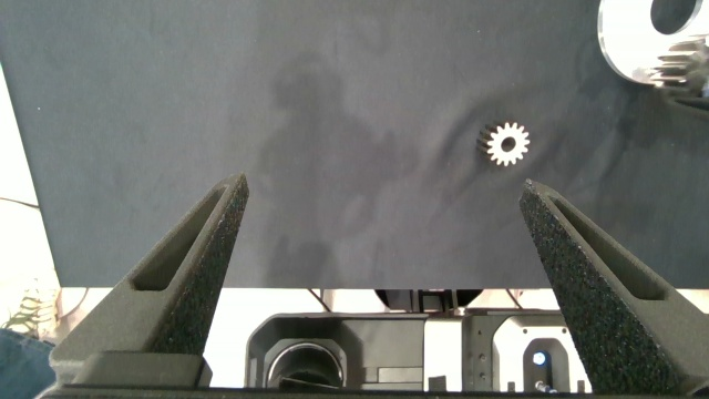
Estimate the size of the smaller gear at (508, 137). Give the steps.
Physical size ≈ 4.1 cm
Opposite edges: (489, 157), (521, 125)
Apparent size = √((521 - 489)² + (157 - 125)²) = 45 px
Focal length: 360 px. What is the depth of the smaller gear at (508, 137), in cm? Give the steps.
Depth = focal length × physical size / apparent size = 360 × 4.1 / 45 = 32.8 cm
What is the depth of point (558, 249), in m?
0.10
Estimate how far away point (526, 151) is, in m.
0.34
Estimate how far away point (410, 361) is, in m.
0.48
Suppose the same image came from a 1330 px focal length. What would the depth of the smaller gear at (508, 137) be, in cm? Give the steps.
Depth = focal length × physical size / apparent size = 1330 × 4.1 / 45 = 121.2 cm
